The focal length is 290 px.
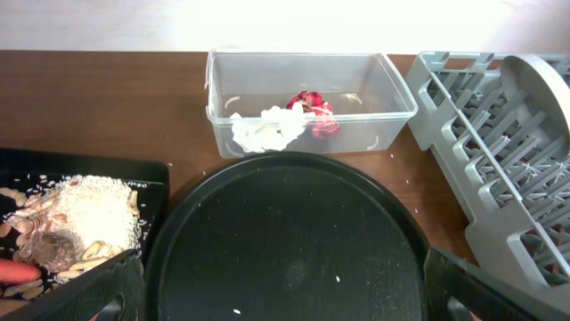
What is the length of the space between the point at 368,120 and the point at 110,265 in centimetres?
39.0

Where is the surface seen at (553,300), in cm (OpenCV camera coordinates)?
(29.7, 15.5, 31.9)

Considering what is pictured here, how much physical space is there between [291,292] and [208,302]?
0.10 m

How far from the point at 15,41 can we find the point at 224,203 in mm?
569

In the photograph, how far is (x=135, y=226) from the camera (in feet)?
1.26

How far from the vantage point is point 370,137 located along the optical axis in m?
0.47

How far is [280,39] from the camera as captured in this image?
64.2cm

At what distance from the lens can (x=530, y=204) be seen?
1.477 ft

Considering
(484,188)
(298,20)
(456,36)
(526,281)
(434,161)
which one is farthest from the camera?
(456,36)

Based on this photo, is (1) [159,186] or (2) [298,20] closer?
(1) [159,186]

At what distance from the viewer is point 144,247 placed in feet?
1.21

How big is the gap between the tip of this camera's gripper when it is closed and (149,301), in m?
0.30

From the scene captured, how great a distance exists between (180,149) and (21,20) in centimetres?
41.8

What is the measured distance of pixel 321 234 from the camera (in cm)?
39.6

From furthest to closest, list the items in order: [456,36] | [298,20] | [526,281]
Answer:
[456,36]
[298,20]
[526,281]

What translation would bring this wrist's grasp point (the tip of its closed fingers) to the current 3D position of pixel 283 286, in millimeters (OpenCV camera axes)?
(-2, 119, 256)

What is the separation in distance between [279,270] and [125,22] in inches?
21.94

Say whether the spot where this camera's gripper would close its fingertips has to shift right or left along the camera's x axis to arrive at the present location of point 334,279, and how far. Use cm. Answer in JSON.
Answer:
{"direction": "right", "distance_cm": 6.2}

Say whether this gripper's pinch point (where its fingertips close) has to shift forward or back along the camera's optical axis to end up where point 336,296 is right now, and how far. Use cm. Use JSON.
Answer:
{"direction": "forward", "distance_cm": 25.5}

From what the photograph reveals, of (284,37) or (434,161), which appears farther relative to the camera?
(284,37)

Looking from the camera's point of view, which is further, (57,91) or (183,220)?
(57,91)

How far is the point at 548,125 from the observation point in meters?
0.44

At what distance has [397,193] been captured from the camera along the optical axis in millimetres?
456

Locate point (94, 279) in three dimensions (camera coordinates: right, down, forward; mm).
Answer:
(-48, 30, 72)

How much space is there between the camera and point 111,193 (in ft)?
1.34

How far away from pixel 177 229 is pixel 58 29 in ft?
1.65

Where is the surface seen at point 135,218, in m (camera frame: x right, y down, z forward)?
(-0.203, 0.078, 0.389)
